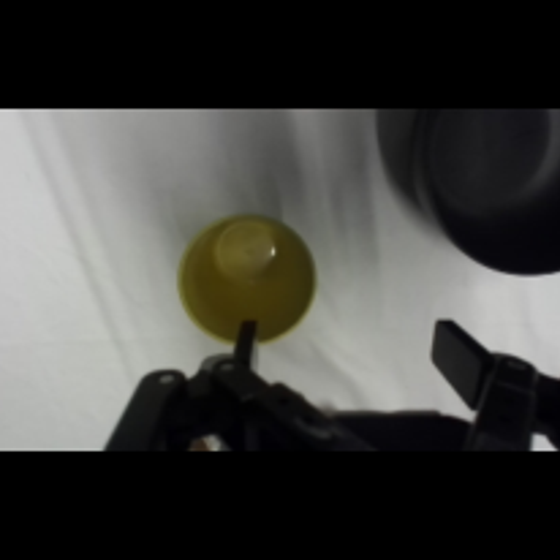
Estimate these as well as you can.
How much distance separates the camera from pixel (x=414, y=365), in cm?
29.5 centimetres, roughly.

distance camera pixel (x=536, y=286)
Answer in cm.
Roughly 28.2 centimetres from the viewpoint.

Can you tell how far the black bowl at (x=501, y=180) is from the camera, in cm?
Looks like 25.3 centimetres.

